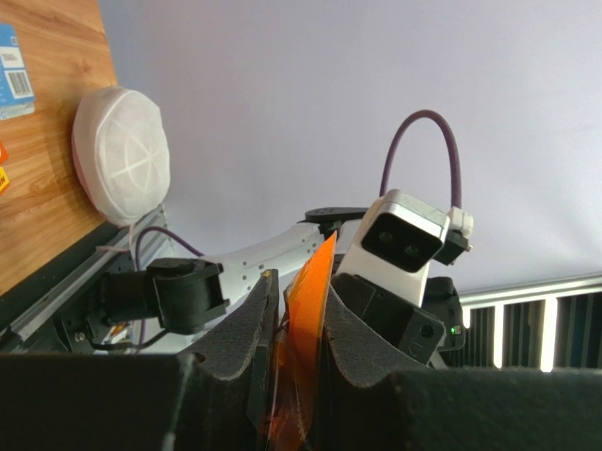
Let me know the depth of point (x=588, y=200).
I'd say 32.3 inches.
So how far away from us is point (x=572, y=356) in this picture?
114.1 inches from the camera.
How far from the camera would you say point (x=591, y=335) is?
104.9 inches from the camera.
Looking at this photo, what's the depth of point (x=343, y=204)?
Approximately 31.4 inches.
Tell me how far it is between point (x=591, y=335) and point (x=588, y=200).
94.6 inches or so.
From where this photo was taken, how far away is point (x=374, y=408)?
Close to 1.7 inches.
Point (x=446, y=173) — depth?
Looks like 31.2 inches.
